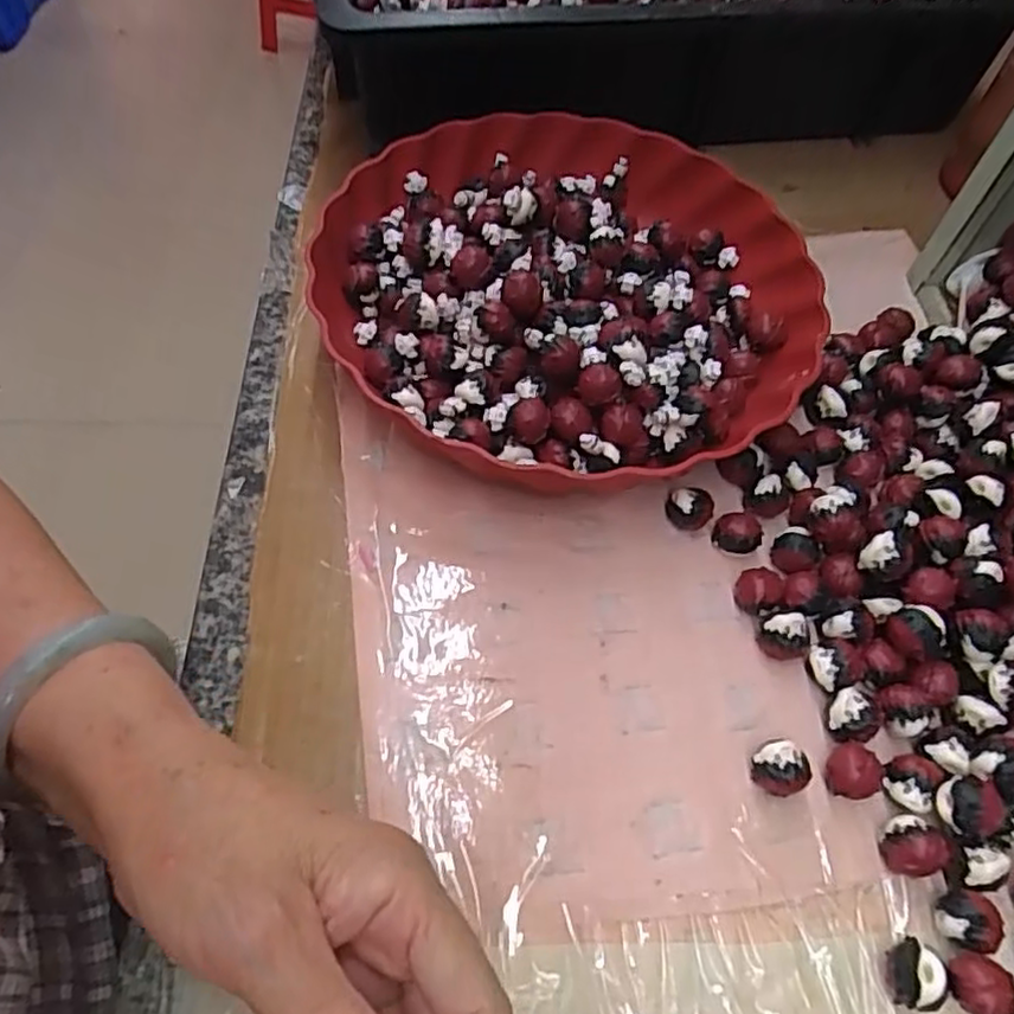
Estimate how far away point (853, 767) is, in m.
0.277
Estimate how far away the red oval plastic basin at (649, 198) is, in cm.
38.5
